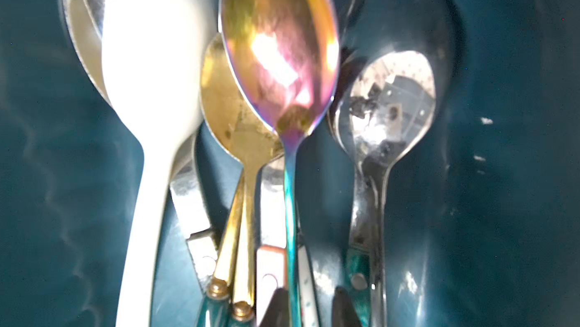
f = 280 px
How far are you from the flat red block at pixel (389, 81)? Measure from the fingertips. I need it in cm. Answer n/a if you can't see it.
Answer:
n/a
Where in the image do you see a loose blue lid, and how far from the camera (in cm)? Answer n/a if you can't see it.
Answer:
n/a
